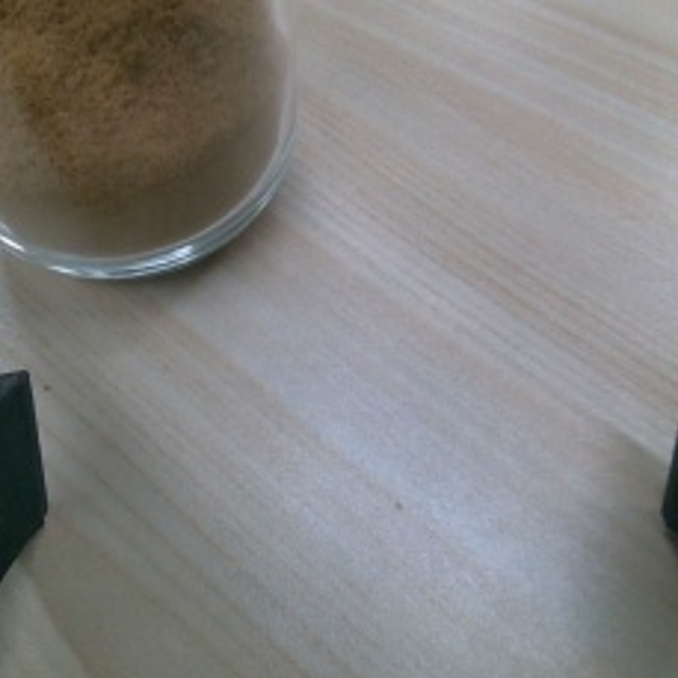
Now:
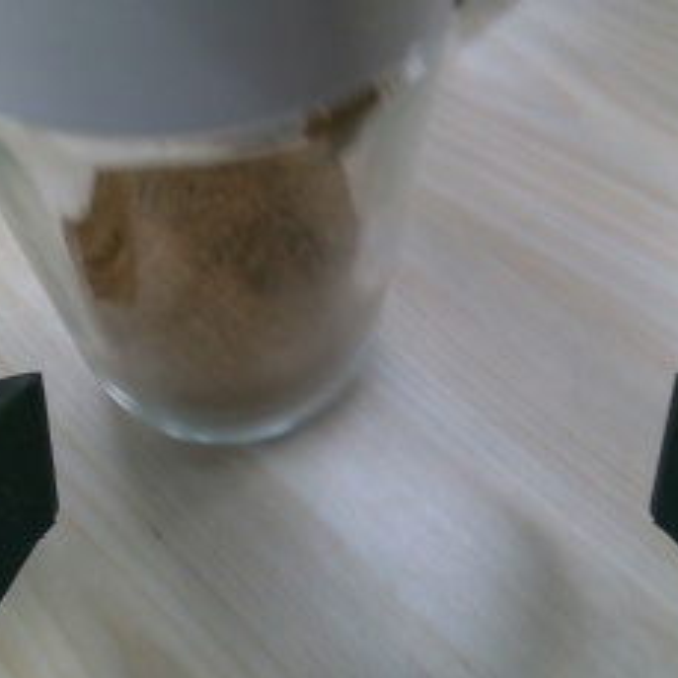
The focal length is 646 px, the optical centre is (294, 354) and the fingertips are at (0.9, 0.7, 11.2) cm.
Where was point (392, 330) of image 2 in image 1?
[313, 167]
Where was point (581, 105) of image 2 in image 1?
out of view
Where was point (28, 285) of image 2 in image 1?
out of view
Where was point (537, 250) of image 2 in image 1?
[477, 85]
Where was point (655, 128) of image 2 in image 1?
out of view
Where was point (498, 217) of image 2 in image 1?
[433, 54]
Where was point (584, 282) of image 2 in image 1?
[530, 115]
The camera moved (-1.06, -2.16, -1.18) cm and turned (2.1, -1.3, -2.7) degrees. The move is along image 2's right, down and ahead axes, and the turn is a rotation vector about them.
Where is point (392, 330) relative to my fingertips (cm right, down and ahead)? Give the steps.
In image 1: (313, 167)
Lens distortion: small
With the camera's turn undone = (313, 167) rotated by (-2.1, 1.3, 2.7) degrees = (336, 194)
Shift in y = 194 - 330 = -136 px
Pixels from centre = 194 - 354 = -160 px
Depth = (focal length × move down - pixels from centre × move ahead) / shift = (646 × (-2.16) - (-160) × (-1.18)) / (-136) = (-1395.36 - 188.8) / (-136) = -1584.16 / (-136) = 11.6 cm
Right of the camera = (x - centre x) × depth / focal length = (392 - 294) × 11.6 / 646 = 1.8 cm
Down from the camera = (y - centre y) × depth / focal length = (330 - 354) × 11.6 / 646 = -0.4 cm
Offset = (right, down, depth) - fingertips = (1.8, -0.4, 11.6) - (0.9, 0.7, 11.2) = (0.9, -1.1, 0.4) cm
Between the fingers? maybe
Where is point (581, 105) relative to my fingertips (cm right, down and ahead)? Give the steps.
In image 1: out of view, so can't triangulate
Depth by eye ≈ 14.8 cm
Right of the camera = (x - centre x) × depth / focal length = (581 - 294) × 14.8 / 646 = 6.6 cm
Down from the camera = (y - centre y) × depth / focal length = (105 - 354) × 14.8 / 646 = -5.7 cm
Offset = (right, down, depth) - fingertips = (6.6, -5.7, 14.8) - (0.9, 0.7, 11.2) = (5.7, -6.4, 3.6) cm
Between the fingers? no
